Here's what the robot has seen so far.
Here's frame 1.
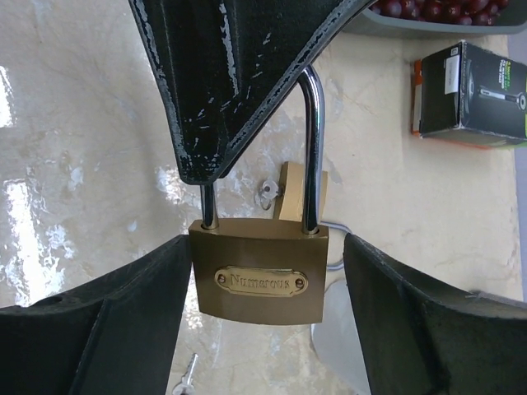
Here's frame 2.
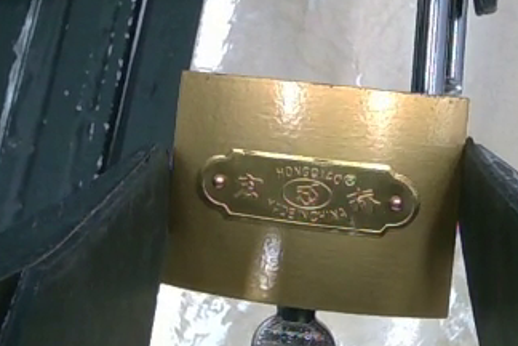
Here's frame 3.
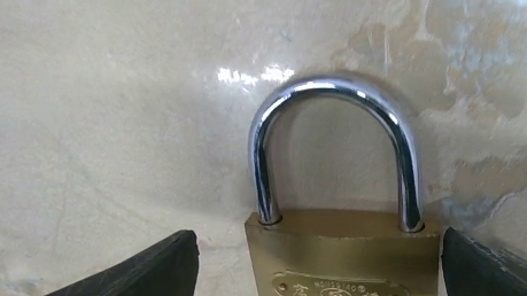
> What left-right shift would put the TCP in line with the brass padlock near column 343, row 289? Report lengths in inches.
Right 0.3 inches
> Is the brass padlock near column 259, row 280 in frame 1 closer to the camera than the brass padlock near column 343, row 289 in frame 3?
Yep
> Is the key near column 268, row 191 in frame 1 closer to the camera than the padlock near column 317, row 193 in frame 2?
Nope
